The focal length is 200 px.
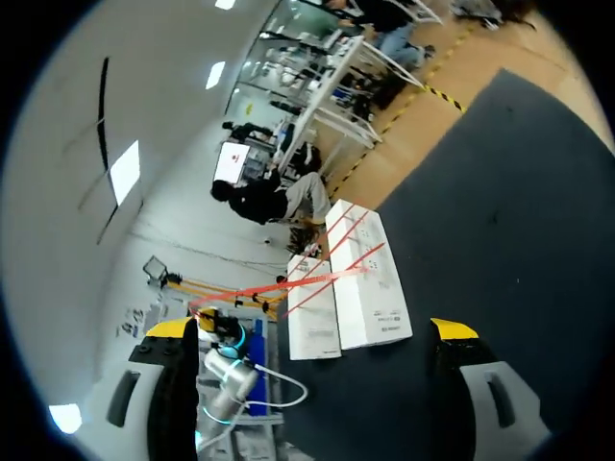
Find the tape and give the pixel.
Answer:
(327,277)

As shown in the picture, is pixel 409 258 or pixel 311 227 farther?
pixel 311 227

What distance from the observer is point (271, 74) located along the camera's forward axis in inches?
160.26

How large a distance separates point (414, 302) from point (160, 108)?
11.054 ft

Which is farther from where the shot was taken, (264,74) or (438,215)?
(264,74)

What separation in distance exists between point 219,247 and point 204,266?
385 mm

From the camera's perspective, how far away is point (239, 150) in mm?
2191

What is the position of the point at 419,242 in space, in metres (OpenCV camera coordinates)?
(0.193, 0.013, 0.330)

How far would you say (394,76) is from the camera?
1.589m

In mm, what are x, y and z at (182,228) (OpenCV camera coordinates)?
(-1927, -103, 2550)

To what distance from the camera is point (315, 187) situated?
204.5 cm

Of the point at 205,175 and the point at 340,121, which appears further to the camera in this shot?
the point at 205,175

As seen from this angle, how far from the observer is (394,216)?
0.403 m

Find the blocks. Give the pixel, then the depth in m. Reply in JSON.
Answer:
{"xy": [364, 279], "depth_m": 0.309}

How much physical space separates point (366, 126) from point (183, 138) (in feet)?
11.769

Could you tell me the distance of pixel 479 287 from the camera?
0.204 meters

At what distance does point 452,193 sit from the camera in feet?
0.922

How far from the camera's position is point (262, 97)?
14.855 ft

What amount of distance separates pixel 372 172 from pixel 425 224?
5.340 feet
